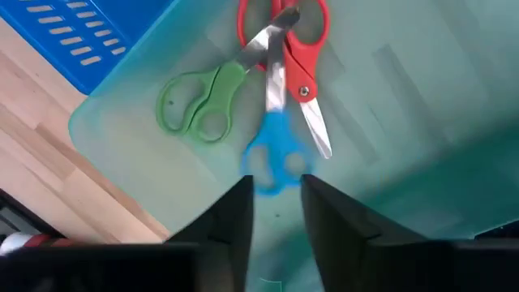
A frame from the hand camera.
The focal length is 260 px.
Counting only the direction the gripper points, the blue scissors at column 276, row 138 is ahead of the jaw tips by 3.6 inches.
